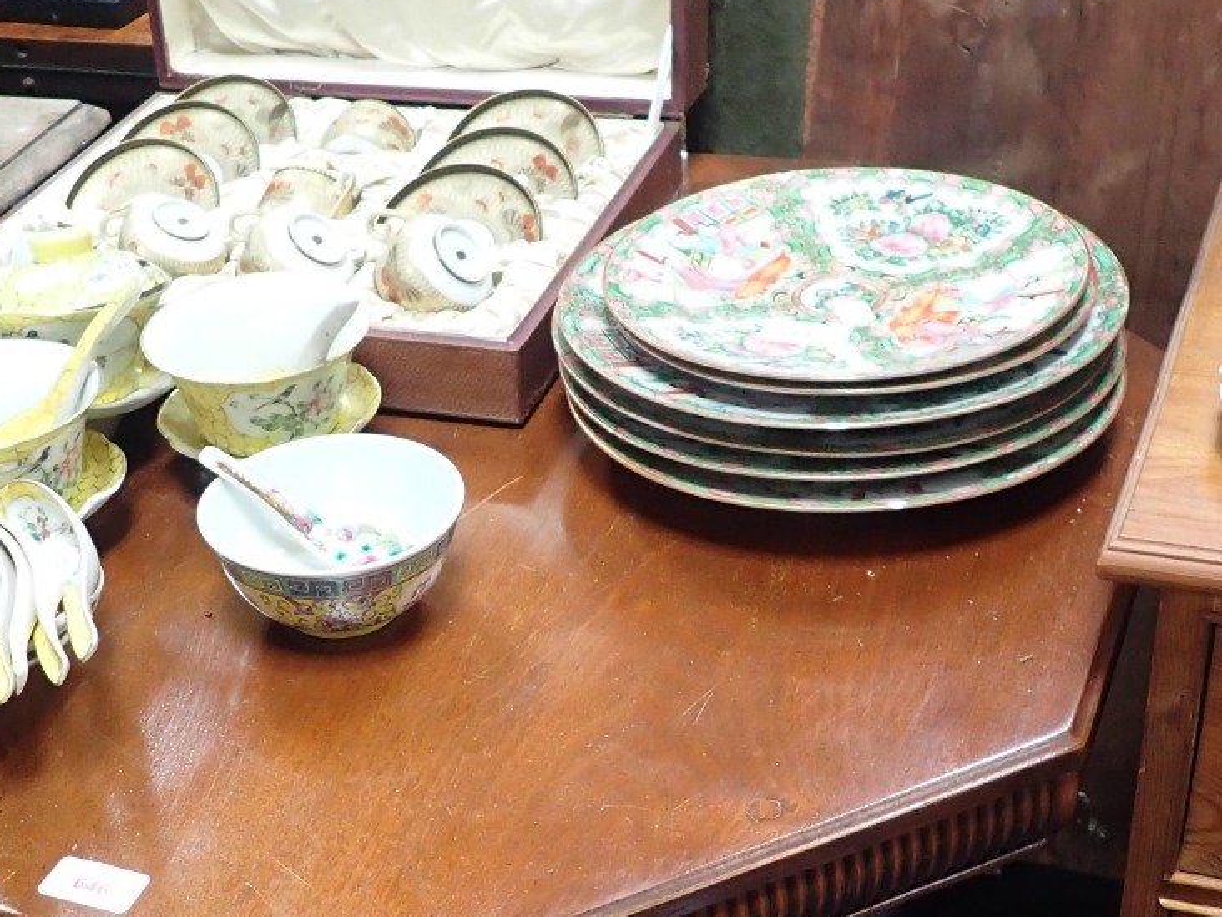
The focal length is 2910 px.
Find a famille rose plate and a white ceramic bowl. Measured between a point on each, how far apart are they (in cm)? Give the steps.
Famille rose plate: at (828, 408), depth ≈ 121.8 cm
White ceramic bowl: at (336, 496), depth ≈ 128.2 cm
Difference across the image ≈ 20.9 cm
Depth difference = 128.2 − 121.8 = 6.4 cm
Distance = √(difference across the image² + depth difference²) = √(20.9² + 6.4²) = 21.9 cm
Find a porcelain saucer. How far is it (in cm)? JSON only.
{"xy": [79, 498], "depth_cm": 129.5}
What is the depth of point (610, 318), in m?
1.30
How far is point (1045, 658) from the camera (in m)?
1.18
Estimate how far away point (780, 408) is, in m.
1.23
